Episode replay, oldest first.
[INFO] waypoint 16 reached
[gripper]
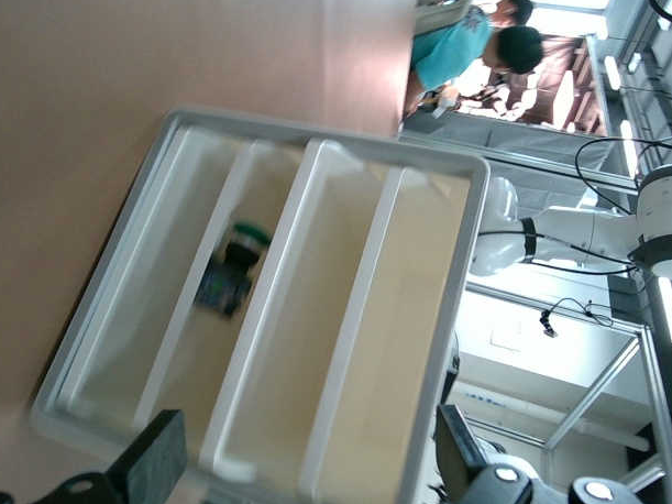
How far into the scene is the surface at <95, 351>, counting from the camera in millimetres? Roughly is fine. approx. 355 mm
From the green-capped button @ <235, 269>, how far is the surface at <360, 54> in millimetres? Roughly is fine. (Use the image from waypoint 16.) approx. 739 mm
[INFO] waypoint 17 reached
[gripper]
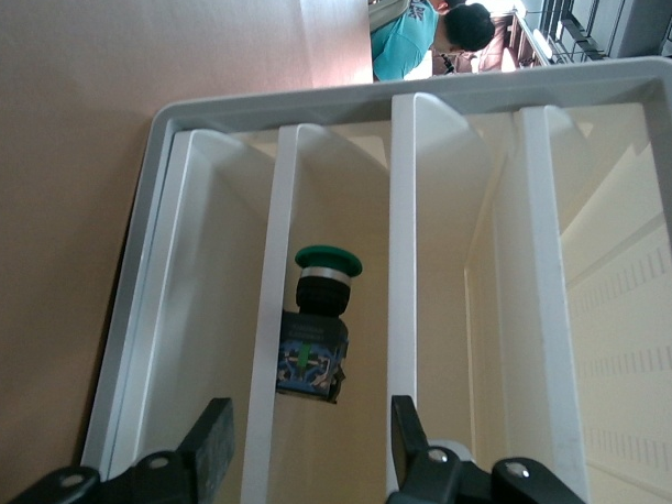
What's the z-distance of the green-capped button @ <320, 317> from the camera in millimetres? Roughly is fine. approx. 215 mm
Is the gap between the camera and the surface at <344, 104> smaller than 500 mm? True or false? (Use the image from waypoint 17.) true
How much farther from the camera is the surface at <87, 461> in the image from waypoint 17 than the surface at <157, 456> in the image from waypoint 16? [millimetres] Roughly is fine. 82 mm
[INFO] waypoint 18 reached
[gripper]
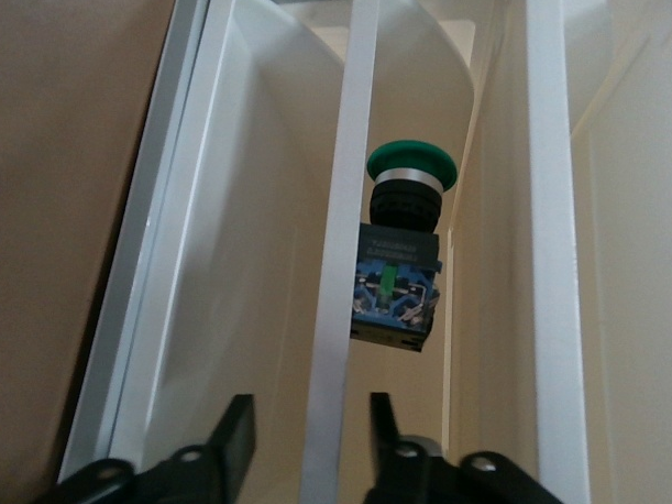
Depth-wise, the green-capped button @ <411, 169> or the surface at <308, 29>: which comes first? the green-capped button @ <411, 169>
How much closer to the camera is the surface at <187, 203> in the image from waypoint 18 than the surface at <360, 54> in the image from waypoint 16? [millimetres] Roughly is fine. 749 mm
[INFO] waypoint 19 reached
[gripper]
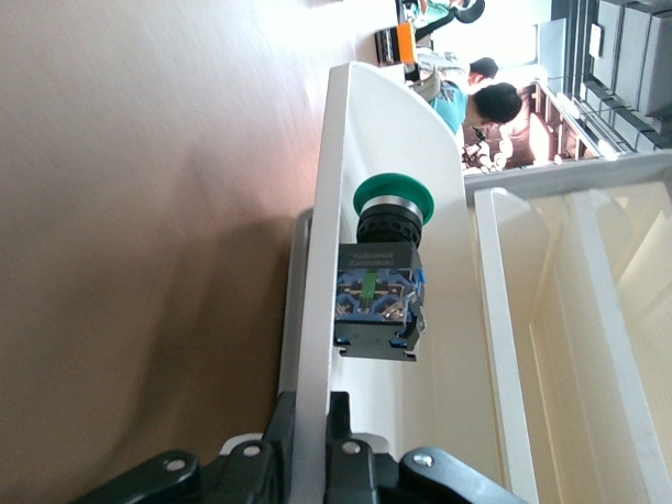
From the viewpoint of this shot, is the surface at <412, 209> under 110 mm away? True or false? false
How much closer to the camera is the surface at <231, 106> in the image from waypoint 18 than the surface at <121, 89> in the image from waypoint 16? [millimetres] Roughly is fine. 133 mm
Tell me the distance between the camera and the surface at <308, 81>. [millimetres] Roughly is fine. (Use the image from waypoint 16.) approx. 699 mm
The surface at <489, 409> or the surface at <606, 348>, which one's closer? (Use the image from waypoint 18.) the surface at <489, 409>
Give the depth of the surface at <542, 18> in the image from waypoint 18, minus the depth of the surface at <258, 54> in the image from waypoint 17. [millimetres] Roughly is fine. -290 mm
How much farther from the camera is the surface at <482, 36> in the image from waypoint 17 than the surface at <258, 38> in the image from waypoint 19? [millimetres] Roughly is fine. 1596 mm
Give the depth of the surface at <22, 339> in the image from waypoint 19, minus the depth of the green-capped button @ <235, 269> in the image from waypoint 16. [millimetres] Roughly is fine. -217 mm
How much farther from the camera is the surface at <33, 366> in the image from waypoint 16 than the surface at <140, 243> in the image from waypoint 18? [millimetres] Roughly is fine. 158 mm
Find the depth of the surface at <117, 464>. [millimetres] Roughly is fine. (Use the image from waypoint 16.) approx. 116 mm
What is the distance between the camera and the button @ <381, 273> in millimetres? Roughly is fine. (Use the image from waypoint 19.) approx. 186 mm
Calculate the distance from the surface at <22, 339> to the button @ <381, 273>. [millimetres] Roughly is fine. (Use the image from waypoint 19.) approx. 132 mm
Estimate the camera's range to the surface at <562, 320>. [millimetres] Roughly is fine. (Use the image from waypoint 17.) approx. 188 mm
